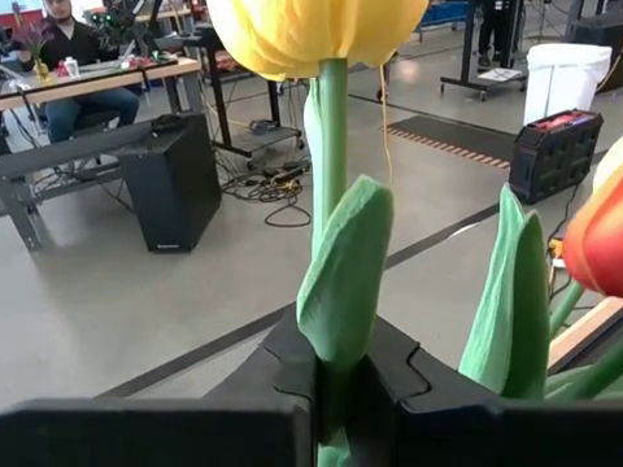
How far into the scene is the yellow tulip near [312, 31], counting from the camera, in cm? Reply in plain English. It's about 8 cm away.
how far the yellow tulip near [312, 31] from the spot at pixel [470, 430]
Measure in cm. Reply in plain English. Roughly 8 cm.
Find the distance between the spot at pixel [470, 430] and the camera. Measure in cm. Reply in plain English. That's 4 cm.
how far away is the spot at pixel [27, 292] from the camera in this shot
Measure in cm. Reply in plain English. About 197 cm from the camera.
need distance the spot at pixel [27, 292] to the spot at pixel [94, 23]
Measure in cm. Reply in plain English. 177 cm or so.
